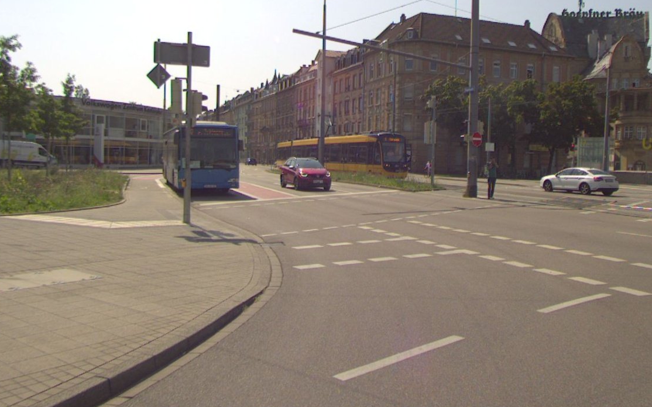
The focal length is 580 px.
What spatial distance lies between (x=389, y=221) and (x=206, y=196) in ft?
34.0

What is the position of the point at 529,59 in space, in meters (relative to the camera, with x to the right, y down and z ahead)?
(26.06, -17.70, 73.68)

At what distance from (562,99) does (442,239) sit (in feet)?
197

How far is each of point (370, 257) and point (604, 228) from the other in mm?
6926

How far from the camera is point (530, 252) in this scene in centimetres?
995

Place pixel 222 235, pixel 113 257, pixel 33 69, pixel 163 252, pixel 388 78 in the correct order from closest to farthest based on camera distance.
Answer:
pixel 113 257, pixel 163 252, pixel 222 235, pixel 33 69, pixel 388 78

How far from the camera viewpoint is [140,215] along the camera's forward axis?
1473cm

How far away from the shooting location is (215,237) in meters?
11.4

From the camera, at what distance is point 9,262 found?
26.4 ft

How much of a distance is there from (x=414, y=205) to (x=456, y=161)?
175ft

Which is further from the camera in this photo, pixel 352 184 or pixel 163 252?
pixel 352 184

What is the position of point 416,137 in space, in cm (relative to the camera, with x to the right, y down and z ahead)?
(1074, -766, 6885)

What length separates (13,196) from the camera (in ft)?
48.5

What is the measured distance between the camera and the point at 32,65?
69.4 ft

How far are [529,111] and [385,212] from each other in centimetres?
5527

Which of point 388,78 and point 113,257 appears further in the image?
point 388,78

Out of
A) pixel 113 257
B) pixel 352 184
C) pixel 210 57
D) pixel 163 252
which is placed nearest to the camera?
pixel 113 257

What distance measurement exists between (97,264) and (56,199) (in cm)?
810

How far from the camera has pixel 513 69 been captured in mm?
75993

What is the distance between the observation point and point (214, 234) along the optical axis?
11.8 meters

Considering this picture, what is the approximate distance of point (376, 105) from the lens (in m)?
75.9

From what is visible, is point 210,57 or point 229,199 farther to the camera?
point 229,199

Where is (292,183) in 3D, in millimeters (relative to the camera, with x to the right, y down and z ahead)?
(-1803, -1047, 31773)
